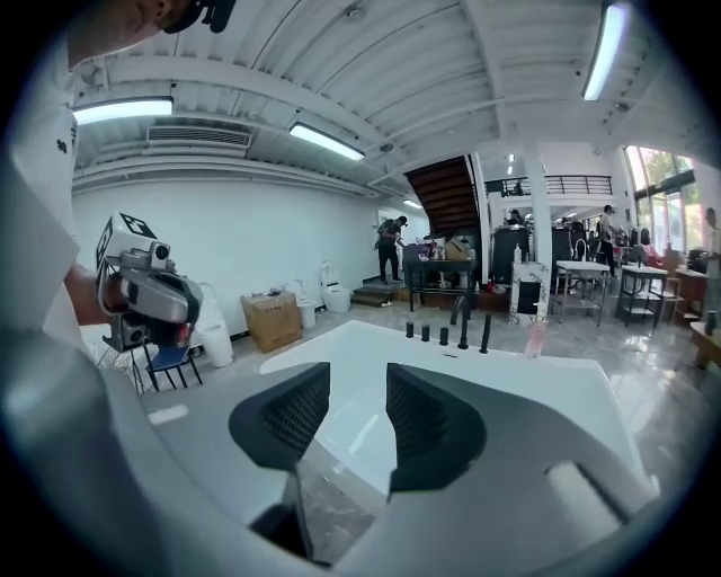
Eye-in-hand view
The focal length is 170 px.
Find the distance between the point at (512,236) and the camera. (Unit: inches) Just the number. 82.9
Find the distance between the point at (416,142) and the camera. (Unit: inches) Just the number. 93.2
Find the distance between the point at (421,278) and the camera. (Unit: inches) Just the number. 121.8
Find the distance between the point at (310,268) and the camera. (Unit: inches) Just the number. 128.6
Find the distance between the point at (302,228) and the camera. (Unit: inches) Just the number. 121.7
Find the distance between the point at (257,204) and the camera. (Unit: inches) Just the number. 96.1
